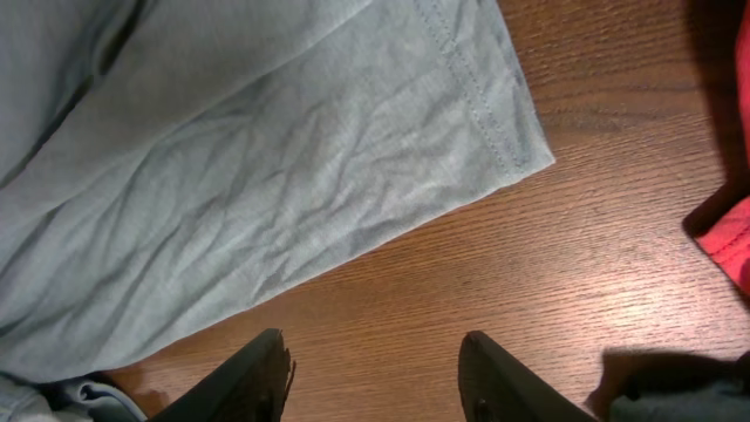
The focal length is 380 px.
Tool tip up/down in camera frame to the grey garment at pixel [293, 124]: up
distance, fingertips to the red garment at pixel [724, 242] (m): 0.159
the grey garment at pixel [293, 124] L/R: left
